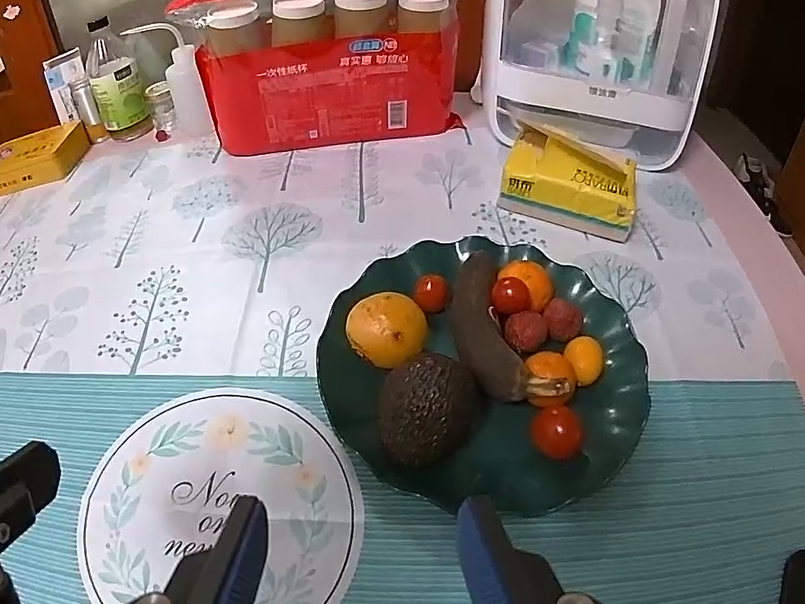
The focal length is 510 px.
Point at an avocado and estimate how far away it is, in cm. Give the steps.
Position in the image: (427, 406)
Endpoints: (378, 438), (474, 380)
Apparent size = √((474 − 378)² + (438 − 380)²) = 112 px
Actual size ≈ 6.7 cm
Distance = focal length × actual size / apparent size = 510 × 6.7 / 112 = 30.5 cm
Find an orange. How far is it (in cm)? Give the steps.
Position in the image: (386, 329)
Endpoints: (355, 352), (418, 305)
Apparent size = √((418 − 355)² + (352 − 305)²) = 79 px
Actual size ≈ 5.3 cm
Distance = focal length × actual size / apparent size = 510 × 5.3 / 79 = 34.2 cm
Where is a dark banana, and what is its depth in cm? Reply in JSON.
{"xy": [485, 336], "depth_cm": 33.3}
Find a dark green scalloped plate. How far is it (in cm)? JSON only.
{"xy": [526, 478], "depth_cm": 30.6}
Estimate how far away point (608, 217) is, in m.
0.425
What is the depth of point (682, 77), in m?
0.411
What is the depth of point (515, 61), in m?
0.450
